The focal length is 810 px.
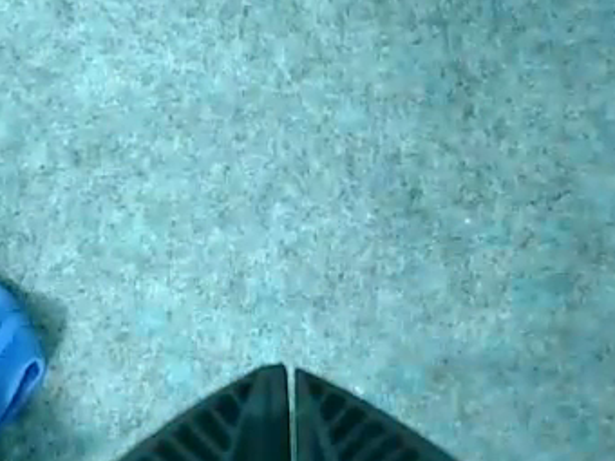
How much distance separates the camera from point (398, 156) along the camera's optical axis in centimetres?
22.2

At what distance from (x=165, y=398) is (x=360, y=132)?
3.73 inches

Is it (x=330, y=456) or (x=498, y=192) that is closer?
(x=330, y=456)

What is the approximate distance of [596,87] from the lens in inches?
8.53

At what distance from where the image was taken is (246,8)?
0.216 m

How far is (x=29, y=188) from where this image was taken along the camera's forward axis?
0.225m

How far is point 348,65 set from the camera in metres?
0.218

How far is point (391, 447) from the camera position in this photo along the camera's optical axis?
0.109 metres

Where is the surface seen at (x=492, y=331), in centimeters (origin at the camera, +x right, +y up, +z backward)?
(5.3, -2.9, -23.1)

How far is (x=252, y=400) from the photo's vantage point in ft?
0.393

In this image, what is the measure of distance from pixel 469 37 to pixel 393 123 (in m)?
0.030

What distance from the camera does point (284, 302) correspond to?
0.230 m

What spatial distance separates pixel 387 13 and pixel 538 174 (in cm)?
5.9

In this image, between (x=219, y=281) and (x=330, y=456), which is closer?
(x=330, y=456)

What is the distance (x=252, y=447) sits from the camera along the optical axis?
0.117 metres

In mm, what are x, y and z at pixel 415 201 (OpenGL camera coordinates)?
(30, 8, -224)

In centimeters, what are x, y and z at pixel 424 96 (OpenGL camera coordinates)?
(3.1, 3.6, -21.9)

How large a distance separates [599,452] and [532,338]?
41mm

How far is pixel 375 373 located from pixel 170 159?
0.083m

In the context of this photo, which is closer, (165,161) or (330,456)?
(330,456)

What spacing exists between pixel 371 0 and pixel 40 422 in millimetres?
151
